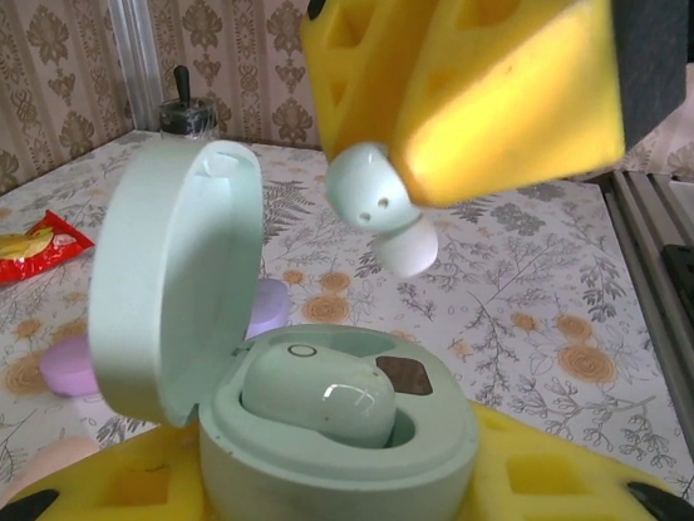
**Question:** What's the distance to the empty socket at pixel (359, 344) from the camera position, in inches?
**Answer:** 3.6

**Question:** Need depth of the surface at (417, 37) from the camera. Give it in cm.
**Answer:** 9.4

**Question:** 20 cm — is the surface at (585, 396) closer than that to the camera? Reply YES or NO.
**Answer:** NO

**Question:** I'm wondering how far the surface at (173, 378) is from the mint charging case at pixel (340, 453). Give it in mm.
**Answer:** 24

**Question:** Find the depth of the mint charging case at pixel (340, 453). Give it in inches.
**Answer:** 2.2

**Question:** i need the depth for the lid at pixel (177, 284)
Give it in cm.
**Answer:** 7.1

